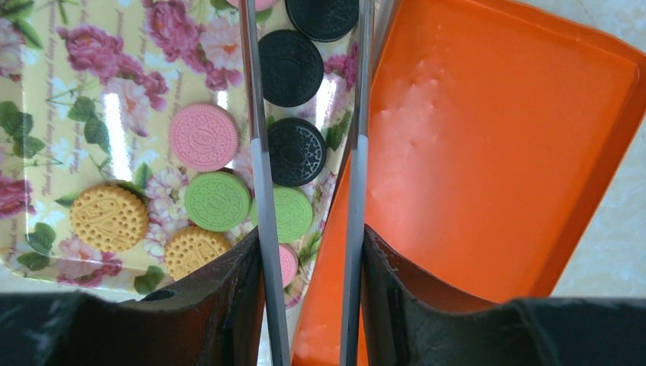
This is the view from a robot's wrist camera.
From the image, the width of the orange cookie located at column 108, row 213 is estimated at 49mm.
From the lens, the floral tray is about 200mm away.
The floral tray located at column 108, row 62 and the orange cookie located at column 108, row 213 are 96mm apart.
